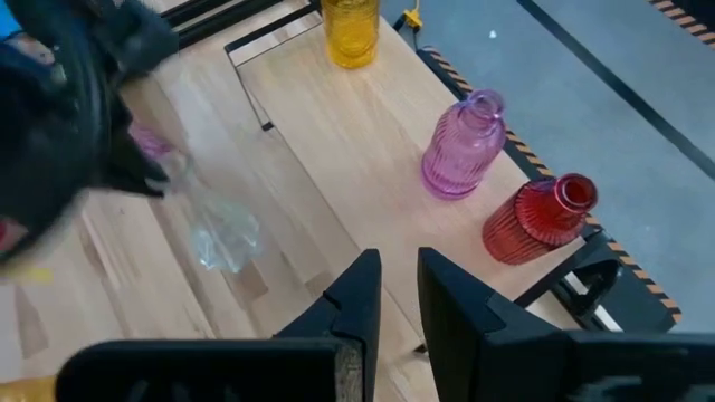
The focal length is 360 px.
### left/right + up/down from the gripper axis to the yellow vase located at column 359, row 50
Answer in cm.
1.8 centimetres to the left, then 7.3 centimetres up

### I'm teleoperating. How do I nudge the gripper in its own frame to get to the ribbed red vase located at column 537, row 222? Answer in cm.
12.3 centimetres to the right, then 5.7 centimetres down, then 15.9 centimetres forward

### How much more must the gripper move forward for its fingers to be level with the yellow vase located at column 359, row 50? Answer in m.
~0.356 metres

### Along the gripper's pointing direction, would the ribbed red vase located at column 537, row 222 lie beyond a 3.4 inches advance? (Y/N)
Y

